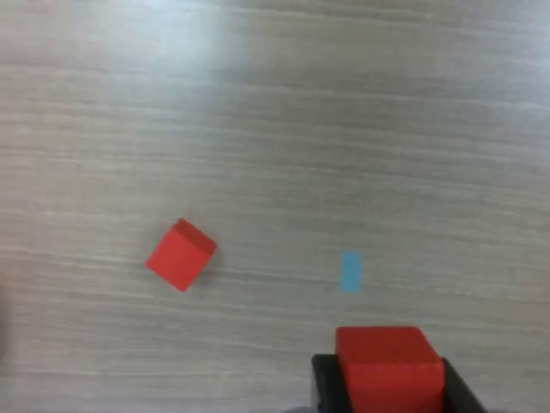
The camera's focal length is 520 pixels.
**Question:** Jaw opening for the small red cube at (x=186, y=249)?
**Answer:** I'd estimate 1.0in.

**Question:** Checking: how far is the small red cube at (x=186, y=249) from my camera right now?
**Answer:** 10.7in or so.

